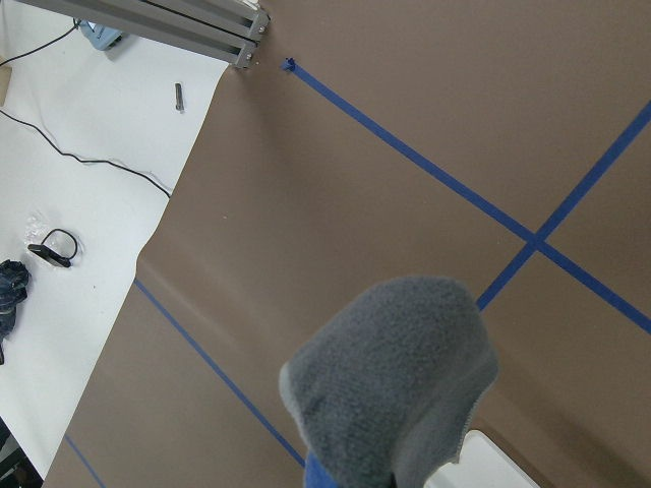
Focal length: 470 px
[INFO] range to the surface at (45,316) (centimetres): 104.9
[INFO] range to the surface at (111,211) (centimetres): 88.5
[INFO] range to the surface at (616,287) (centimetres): 40.6
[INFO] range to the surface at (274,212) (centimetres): 57.4
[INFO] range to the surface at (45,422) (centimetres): 111.1
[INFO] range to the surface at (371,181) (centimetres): 50.5
